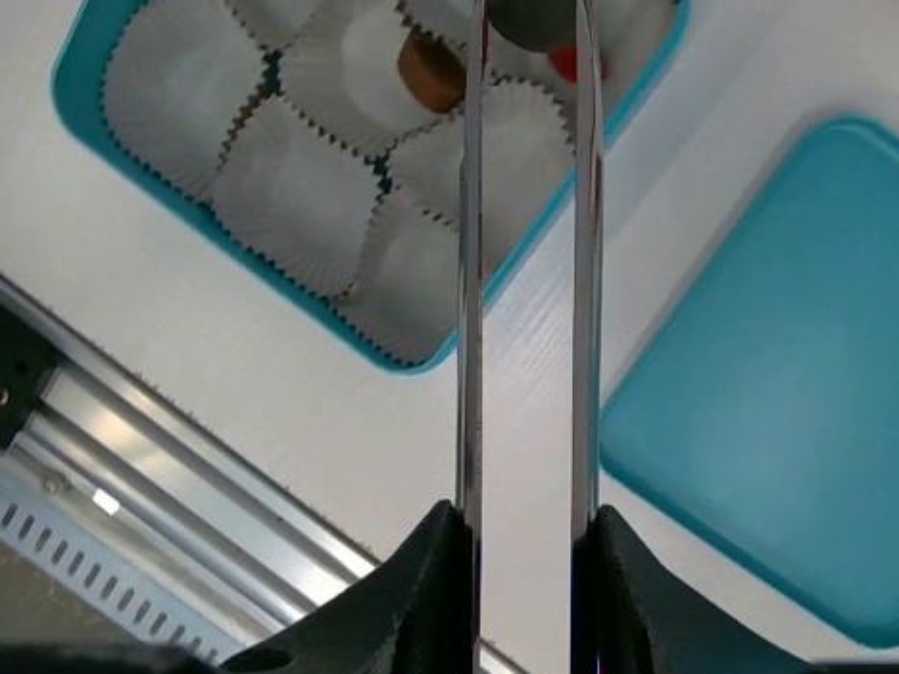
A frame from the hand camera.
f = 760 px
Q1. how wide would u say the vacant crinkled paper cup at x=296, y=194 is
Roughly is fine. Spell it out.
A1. Seven centimetres

